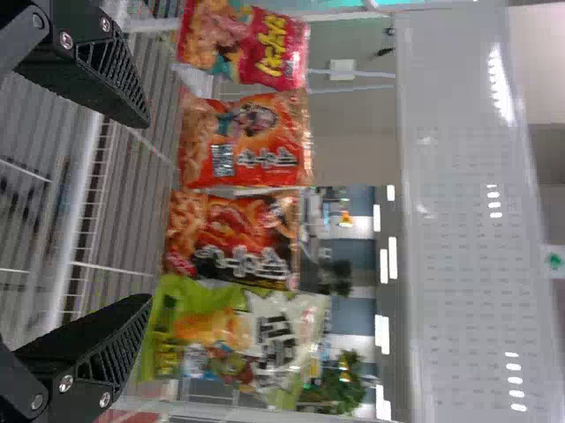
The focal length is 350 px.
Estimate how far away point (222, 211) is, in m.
0.502
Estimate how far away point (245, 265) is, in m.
0.480
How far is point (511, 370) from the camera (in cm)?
45.9
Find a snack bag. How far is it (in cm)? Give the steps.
Position in the image: (252, 44)
Edges: (180, 29), (306, 57)
Apparent size = √((306 - 180)² + (57 - 29)²) = 129 px
Real size ≈ 21.5 cm
Depth = focal length · real size / apparent size = 350 · 21.5 / 129 = 58.3 cm
